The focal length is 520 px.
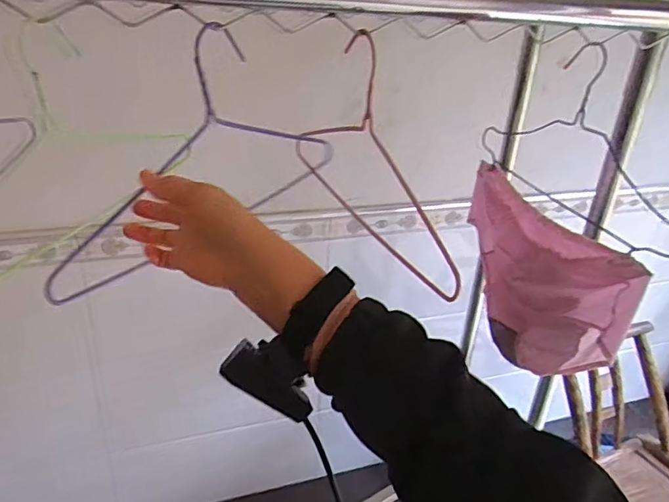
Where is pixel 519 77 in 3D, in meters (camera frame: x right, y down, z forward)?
(0.374, -0.350, 1.054)

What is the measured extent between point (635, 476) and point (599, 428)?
0.501 feet

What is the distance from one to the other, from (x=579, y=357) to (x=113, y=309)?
1147 mm

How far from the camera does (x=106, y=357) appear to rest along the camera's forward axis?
1405mm

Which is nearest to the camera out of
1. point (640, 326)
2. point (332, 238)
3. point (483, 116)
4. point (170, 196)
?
point (170, 196)

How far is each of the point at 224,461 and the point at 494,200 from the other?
43.66 inches

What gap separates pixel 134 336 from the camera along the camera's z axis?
141.3 cm

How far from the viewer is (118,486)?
1.522m

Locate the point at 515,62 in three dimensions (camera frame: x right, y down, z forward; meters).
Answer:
(0.358, -0.373, 1.033)

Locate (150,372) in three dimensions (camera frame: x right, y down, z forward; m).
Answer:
(-0.513, 0.338, 1.441)

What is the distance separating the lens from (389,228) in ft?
4.798

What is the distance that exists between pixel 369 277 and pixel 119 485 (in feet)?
3.119

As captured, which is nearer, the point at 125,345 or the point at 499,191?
the point at 499,191

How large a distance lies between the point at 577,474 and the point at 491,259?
1.860 feet

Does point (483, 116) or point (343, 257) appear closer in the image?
point (483, 116)

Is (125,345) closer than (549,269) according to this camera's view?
No

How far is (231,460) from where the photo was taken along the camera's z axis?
1.490 meters

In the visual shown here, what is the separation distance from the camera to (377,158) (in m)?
1.360

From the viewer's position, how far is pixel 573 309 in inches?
28.18

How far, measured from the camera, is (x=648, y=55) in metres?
0.770

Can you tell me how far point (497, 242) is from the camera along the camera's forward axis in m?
0.833

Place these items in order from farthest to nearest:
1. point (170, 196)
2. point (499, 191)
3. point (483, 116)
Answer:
point (483, 116), point (499, 191), point (170, 196)
